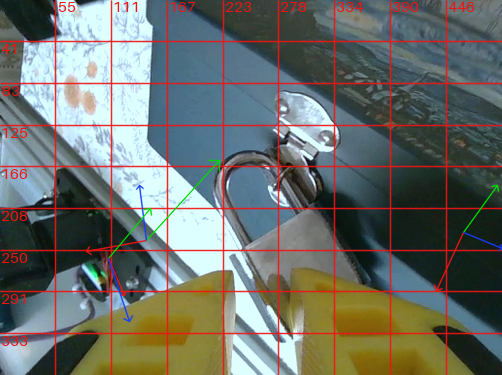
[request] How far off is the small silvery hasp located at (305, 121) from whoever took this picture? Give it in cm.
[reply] 10.3cm
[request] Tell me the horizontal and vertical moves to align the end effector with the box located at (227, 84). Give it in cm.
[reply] 1.1cm left; 3.7cm up
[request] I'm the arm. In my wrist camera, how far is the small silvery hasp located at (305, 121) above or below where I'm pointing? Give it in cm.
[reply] 3.3cm up
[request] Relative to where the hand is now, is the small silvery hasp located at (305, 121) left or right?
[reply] right
